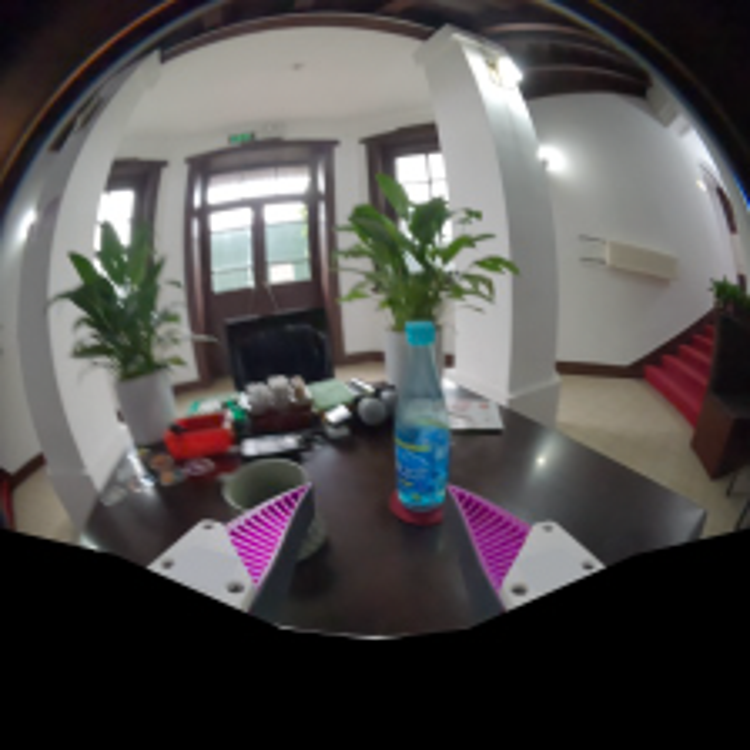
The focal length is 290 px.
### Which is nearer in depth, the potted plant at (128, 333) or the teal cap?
the teal cap

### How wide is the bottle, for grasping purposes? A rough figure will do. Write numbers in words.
five centimetres

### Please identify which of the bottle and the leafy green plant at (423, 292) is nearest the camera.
the bottle

